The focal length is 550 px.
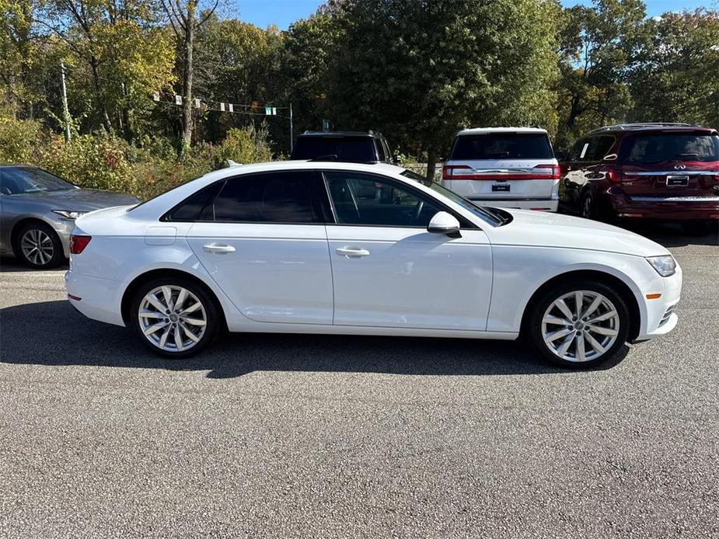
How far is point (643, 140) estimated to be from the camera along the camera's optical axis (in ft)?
28.3

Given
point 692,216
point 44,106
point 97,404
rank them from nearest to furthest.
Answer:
point 97,404 < point 692,216 < point 44,106

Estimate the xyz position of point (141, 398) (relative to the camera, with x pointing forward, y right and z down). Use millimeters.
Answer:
(3770, -1494, 888)

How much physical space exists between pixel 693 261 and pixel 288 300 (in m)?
6.66

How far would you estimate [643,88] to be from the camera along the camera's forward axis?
106 ft

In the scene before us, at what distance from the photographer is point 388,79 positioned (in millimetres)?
15945

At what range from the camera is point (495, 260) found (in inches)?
159

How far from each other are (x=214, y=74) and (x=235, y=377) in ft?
134

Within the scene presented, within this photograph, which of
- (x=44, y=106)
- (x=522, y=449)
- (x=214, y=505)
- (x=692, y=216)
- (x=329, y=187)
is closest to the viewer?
(x=214, y=505)

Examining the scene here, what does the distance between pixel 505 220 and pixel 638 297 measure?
3.73 ft

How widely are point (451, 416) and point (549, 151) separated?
254 inches

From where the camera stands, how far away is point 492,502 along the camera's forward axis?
8.76 ft

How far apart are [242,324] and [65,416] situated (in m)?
1.37

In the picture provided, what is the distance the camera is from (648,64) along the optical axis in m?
32.3

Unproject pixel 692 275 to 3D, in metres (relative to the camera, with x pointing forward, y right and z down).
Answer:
(7.23, 4.39, 0.08)

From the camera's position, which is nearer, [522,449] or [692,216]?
[522,449]

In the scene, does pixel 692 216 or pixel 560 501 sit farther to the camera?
pixel 692 216

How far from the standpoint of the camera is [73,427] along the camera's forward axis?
3.38 meters

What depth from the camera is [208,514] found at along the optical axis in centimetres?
258

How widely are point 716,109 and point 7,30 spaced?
109ft

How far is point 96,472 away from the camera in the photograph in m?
2.92

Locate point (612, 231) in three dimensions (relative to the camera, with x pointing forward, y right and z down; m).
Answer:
(4.38, 2.02, -0.30)

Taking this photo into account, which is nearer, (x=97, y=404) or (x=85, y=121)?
(x=97, y=404)
